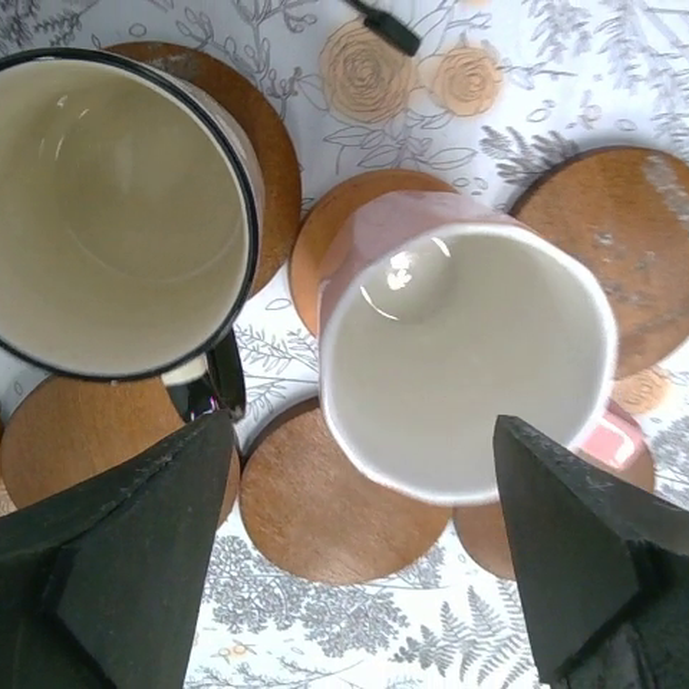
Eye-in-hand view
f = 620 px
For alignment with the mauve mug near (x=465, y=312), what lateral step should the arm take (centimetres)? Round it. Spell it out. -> Right by four centimetres
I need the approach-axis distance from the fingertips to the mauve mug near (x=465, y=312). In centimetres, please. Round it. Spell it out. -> Nine centimetres
